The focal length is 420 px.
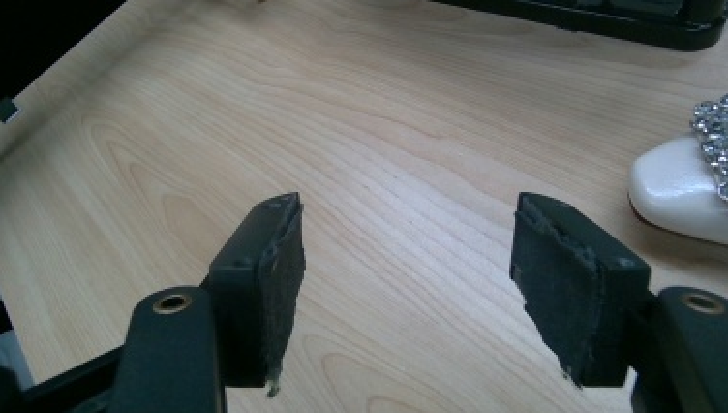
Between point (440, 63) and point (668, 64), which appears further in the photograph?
point (440, 63)

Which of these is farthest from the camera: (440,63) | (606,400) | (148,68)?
(148,68)

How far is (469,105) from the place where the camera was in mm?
242

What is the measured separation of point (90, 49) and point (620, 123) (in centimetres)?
52.0

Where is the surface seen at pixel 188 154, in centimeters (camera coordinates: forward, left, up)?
(31.1, 12.8, 3.8)

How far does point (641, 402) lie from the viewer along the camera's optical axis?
66 millimetres

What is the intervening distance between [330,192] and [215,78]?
0.578 feet

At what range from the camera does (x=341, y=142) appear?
0.26 metres

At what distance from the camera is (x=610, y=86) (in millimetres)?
216

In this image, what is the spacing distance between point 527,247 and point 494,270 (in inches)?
4.01

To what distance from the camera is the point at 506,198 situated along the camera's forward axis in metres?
0.20

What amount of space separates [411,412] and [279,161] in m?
0.17

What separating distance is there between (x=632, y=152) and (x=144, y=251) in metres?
0.29

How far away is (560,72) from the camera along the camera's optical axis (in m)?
0.23

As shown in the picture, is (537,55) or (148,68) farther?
(148,68)

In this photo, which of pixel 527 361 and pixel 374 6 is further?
pixel 374 6

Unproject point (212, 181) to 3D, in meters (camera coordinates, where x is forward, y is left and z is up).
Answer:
(0.288, 0.103, 0.017)

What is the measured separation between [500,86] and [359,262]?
5.13 inches

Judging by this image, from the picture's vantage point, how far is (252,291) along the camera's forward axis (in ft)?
0.22

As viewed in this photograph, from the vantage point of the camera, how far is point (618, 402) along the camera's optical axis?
15.0 cm

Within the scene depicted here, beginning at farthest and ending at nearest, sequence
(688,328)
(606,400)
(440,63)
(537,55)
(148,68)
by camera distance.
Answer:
1. (148,68)
2. (440,63)
3. (537,55)
4. (606,400)
5. (688,328)

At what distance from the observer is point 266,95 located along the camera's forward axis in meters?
0.31

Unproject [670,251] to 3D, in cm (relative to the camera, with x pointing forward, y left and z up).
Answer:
(16.8, -12.6, -1.8)
